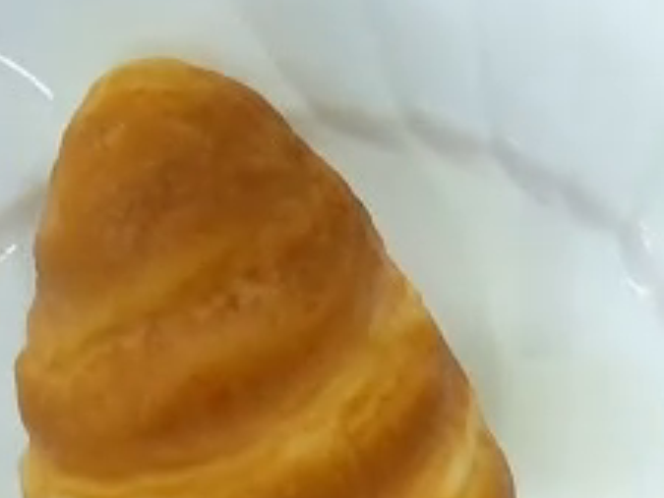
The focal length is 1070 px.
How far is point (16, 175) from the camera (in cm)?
14.0
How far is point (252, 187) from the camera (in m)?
0.117
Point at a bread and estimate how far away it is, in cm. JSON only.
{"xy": [261, 464], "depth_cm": 12.3}
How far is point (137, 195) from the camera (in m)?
0.118
